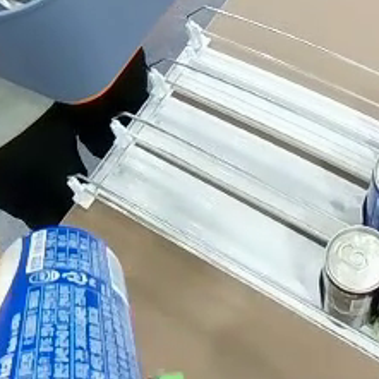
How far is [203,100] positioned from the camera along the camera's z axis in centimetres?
67.1

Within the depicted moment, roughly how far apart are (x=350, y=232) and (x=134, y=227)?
0.799 feet

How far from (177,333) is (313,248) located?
15.1 centimetres

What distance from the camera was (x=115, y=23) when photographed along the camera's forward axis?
392mm

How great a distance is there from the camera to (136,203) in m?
0.630

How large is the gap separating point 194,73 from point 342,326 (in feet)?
1.059

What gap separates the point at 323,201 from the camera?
0.598 m

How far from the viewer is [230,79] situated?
0.676 m

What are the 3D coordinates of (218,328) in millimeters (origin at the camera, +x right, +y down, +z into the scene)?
(30, 128, 566)

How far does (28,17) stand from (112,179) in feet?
1.052

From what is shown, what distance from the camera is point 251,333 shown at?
560 mm

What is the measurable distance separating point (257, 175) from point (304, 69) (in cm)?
14.0

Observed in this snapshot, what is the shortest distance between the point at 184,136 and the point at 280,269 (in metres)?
0.178

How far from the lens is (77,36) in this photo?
369mm

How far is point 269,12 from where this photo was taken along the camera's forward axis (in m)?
0.710

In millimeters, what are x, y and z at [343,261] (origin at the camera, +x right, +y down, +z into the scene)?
(116, 52, 449)

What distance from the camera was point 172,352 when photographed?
1.848 feet

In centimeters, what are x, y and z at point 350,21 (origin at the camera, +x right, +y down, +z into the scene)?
(19.2, -19.2, 68.6)
